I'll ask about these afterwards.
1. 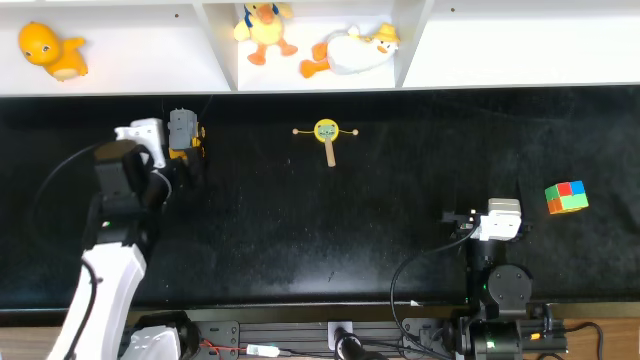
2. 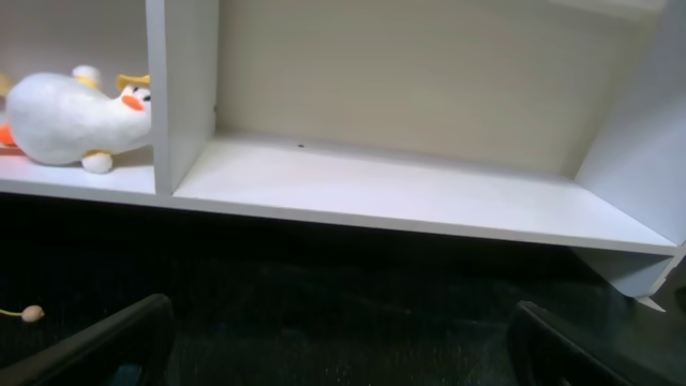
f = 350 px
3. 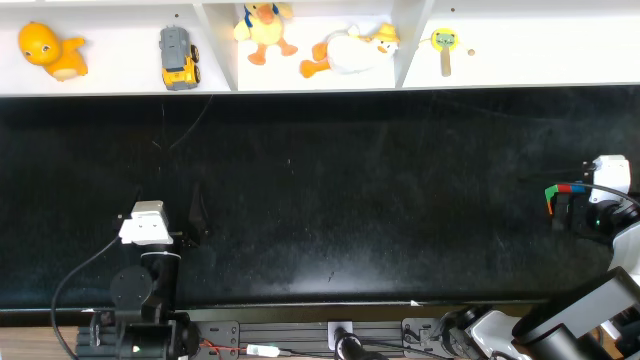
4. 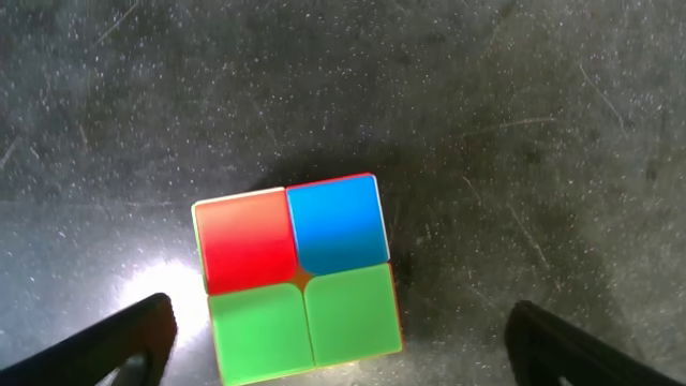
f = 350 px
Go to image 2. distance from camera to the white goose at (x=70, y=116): 27.5 cm.
